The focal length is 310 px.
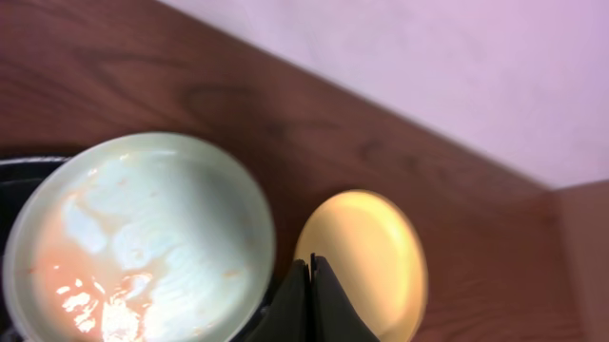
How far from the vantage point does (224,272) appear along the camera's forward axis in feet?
0.923

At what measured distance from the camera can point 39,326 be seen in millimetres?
208

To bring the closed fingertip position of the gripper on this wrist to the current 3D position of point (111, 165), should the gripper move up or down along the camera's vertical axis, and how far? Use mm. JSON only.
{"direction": "up", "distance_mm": 38}

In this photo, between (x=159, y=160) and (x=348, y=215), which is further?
(x=348, y=215)

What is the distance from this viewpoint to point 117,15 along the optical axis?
0.319 meters

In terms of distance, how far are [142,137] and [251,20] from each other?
0.621ft

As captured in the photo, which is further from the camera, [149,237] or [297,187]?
[297,187]

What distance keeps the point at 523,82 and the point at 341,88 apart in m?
0.238

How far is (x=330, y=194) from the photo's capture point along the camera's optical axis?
0.387 metres

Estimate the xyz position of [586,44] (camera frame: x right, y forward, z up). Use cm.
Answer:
(31.3, 33.7, 13.8)

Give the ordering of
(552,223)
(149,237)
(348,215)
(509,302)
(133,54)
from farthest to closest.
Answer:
1. (552,223)
2. (509,302)
3. (348,215)
4. (133,54)
5. (149,237)

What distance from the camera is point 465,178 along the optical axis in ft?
1.798

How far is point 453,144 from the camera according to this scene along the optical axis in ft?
1.832

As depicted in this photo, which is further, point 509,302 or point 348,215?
point 509,302

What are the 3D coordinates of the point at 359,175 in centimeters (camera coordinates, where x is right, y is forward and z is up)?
(7.8, 42.0, -0.8)

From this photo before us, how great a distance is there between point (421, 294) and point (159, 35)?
1.429 feet

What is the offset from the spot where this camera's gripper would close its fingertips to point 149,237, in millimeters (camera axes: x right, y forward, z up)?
(-129, 167, -23)

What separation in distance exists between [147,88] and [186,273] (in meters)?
0.187

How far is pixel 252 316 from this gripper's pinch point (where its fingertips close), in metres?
0.223

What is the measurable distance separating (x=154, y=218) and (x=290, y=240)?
0.142 metres

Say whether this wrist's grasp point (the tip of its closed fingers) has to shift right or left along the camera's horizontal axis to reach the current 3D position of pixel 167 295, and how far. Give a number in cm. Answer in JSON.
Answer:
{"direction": "left", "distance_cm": 11.3}

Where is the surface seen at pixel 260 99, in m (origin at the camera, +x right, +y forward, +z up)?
(-0.051, 0.377, 0.086)

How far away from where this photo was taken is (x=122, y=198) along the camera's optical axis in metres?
0.253

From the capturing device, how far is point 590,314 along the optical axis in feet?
1.948

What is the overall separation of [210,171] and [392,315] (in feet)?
0.895

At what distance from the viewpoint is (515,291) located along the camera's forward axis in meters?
0.521

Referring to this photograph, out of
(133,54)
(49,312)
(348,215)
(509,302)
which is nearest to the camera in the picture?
(49,312)
